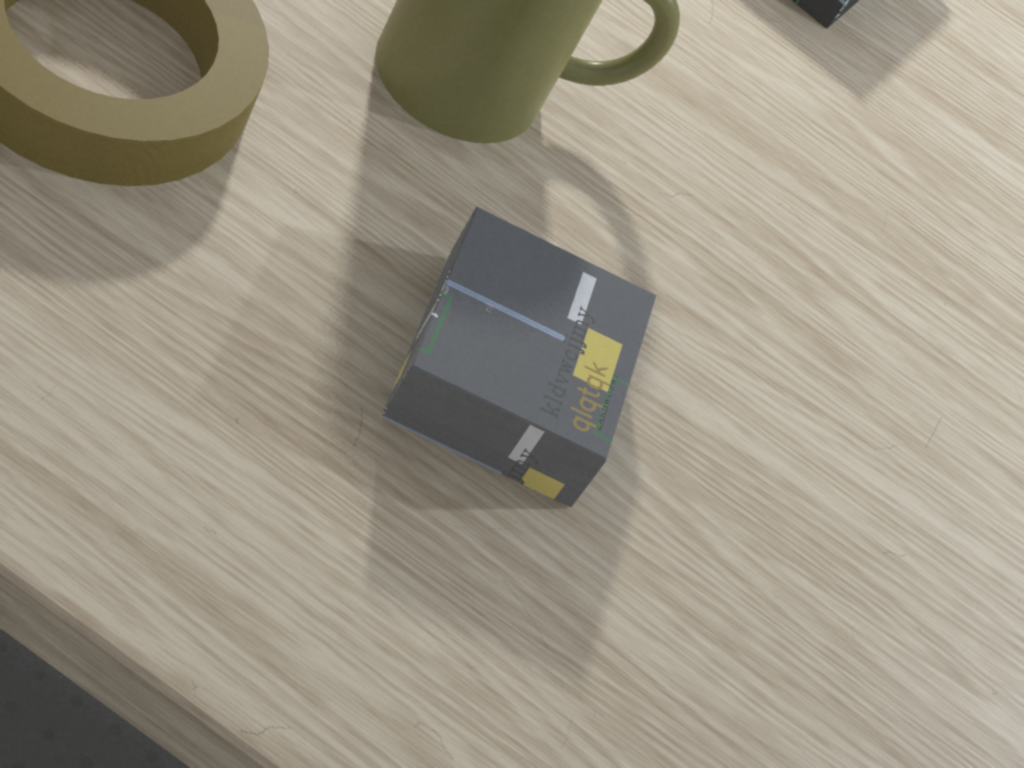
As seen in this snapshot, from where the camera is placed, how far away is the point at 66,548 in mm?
604

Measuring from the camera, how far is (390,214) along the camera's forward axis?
2.411ft

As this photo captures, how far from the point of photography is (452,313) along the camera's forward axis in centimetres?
67.5

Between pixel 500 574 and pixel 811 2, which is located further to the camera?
pixel 811 2

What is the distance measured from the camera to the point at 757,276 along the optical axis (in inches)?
31.13

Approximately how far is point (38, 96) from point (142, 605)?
7.19 inches

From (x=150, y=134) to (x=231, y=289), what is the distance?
0.059 meters

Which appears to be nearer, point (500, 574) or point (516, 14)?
point (500, 574)

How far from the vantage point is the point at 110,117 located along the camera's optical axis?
678mm

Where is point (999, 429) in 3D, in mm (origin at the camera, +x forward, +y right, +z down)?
(792, 192, 18)

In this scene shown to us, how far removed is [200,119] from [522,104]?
13.3cm

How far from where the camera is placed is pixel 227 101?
0.703 m

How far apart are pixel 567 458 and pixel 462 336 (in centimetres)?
5.4

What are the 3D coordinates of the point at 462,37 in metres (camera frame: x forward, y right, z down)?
(0.735, -0.018, -0.127)

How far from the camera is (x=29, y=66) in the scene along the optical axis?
677mm

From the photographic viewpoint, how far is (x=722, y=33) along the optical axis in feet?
2.865

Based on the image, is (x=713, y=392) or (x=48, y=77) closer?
(x=48, y=77)

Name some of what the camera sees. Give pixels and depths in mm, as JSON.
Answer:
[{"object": "box", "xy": [522, 358], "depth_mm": 676}]
